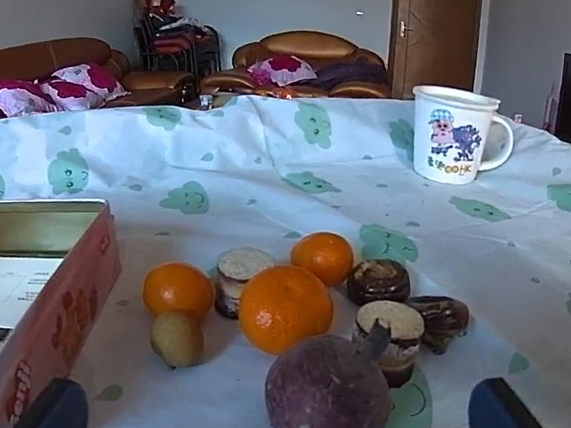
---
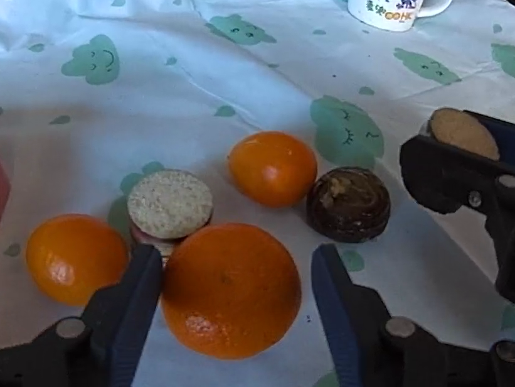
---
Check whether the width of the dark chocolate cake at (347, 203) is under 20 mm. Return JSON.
{"estimate": false}
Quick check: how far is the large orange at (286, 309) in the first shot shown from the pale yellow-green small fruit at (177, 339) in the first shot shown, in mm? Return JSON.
{"estimate_mm": 53}
